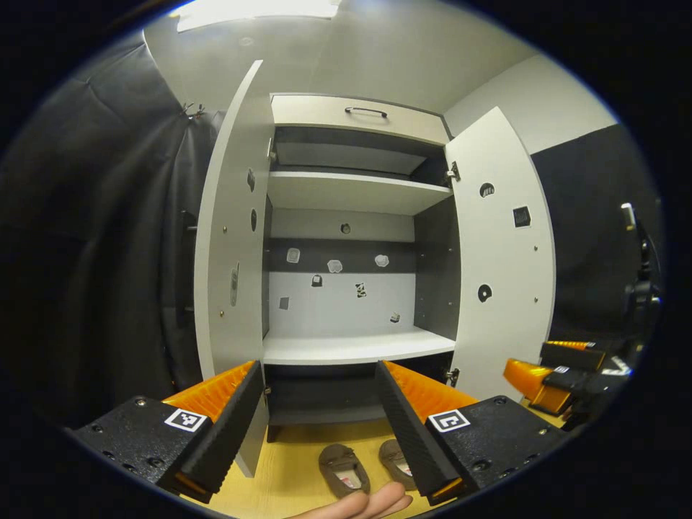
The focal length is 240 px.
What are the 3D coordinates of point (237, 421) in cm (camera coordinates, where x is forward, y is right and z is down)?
(7.6, -5.0, 9.1)

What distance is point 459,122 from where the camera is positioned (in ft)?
5.119

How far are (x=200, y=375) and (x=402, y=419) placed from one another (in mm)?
901

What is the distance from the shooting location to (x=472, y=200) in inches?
17.93

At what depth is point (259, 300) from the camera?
1.275 ft

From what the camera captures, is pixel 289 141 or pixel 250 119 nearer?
pixel 250 119

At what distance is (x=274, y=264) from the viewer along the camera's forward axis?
2.257 feet

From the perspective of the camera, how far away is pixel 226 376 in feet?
0.355

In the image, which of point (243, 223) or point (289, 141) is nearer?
point (243, 223)

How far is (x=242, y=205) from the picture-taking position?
0.272 meters

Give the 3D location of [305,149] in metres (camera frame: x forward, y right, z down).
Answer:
(0.596, -0.108, -0.366)

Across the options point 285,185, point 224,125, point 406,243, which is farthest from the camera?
point 406,243

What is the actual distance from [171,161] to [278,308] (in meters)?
0.755

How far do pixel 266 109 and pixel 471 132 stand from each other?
0.461m

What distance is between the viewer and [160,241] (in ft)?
1.955

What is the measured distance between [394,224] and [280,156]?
447 mm

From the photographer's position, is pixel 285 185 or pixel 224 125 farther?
pixel 285 185

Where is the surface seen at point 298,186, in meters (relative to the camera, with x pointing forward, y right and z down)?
(0.537, -0.114, -0.207)

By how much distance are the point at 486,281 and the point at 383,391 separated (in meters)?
0.396

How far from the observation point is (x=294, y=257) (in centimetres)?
69.9

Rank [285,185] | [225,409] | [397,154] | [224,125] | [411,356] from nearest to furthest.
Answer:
[225,409], [224,125], [411,356], [285,185], [397,154]

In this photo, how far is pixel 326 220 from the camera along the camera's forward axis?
0.725m

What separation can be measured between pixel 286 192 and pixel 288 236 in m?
0.179
